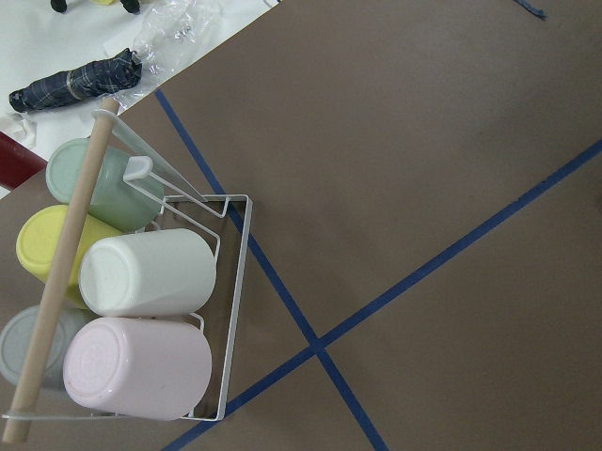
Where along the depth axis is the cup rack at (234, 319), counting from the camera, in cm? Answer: approximately 44.0 centimetres
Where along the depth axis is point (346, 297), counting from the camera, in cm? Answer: approximately 42.2 centimetres
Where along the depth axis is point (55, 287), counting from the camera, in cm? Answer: approximately 29.9 centimetres
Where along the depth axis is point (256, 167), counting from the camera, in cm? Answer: approximately 49.9 centimetres
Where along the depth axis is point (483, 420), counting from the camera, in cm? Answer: approximately 36.0 centimetres
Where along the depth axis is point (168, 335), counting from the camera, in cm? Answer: approximately 31.7 centimetres
